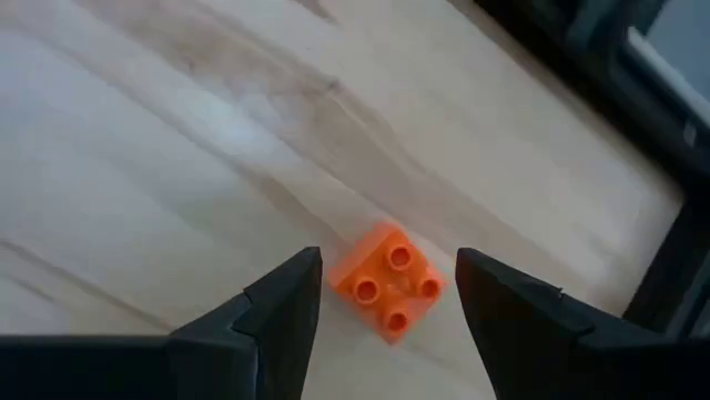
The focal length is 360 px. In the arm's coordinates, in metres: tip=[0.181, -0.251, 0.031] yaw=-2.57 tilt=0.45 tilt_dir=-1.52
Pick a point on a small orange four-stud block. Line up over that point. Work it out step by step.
Small orange four-stud block: at (387, 282)
Where the gripper would land: (377, 256)
Gap right in the image ≈ 0.004 m
Gap up in the image ≈ -0.010 m
Image right, in the arm's axes = (cos(yaw), sin(yaw)) = (cos(-2.57), sin(-2.57)) = (-0.841, -0.541)
Image up, in the arm's axes = (-sin(yaw), cos(yaw)) = (0.541, -0.841)
Move = gap right × image right + gap up × image up = 0.004 × (-0.841, -0.541) + (-0.010) × (0.541, -0.841) = (-0.009, 0.006) m
Goal = tip + move = (0.181, -0.251) + (-0.009, 0.006) = (0.172, -0.245) m
Distance to move = √((-0.009)² + 0.006²) = 0.011 m
Already lined up (within 0.02 m)? 0.011 < 0.02, so yes
